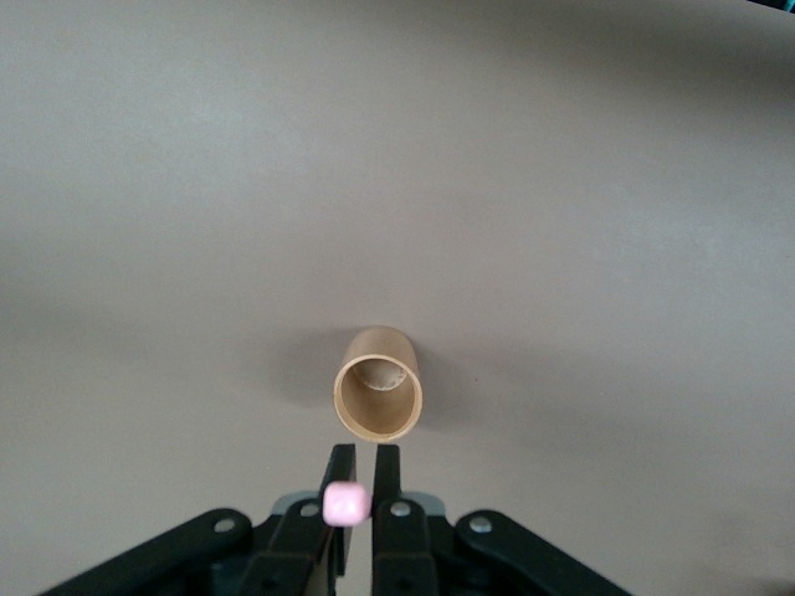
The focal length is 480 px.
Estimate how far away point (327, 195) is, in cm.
51.3
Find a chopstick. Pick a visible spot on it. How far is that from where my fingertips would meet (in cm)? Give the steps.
Where the fingertips would meet: at (369, 474), depth: about 16.4 cm
Chopstick: at (345, 503), depth: about 12.0 cm
Forward = object depth - fingertip depth = 12.0 - 16.4 = -4.4 cm
Right of the fingertips: about -0.3 cm
Down from the fingertips: about -0.9 cm
Straight-line distance = sqrt(forward^2 + right^2 + down^2) = sqrt((-4.4)^2 + (-0.3)^2 + (-0.9)^2) = 4.5 cm
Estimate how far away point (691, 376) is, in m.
0.55
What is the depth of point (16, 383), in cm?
54.2
